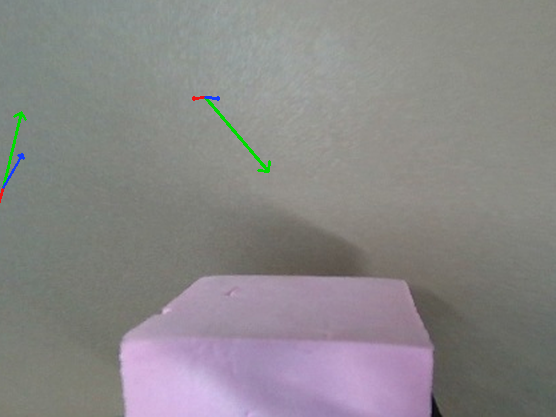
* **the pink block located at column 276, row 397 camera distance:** 4 inches
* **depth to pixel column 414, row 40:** 7 inches
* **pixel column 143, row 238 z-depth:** 8 inches
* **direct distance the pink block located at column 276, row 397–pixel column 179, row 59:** 5 inches
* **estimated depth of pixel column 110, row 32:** 8 inches
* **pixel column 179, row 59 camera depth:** 7 inches
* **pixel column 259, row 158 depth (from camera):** 7 inches
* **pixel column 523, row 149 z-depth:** 7 inches
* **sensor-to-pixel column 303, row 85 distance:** 7 inches
